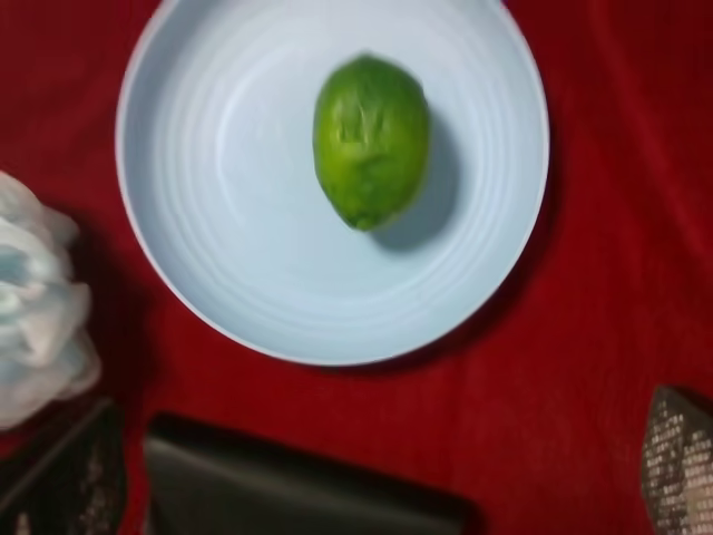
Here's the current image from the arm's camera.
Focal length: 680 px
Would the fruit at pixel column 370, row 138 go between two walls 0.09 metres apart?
Yes
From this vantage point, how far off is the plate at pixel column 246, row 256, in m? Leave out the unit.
0.382
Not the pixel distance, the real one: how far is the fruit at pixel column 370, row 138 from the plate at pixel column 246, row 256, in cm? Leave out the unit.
10.7
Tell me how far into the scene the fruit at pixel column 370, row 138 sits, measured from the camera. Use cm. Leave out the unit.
32.1
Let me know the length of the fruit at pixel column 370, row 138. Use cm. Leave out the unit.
8.6
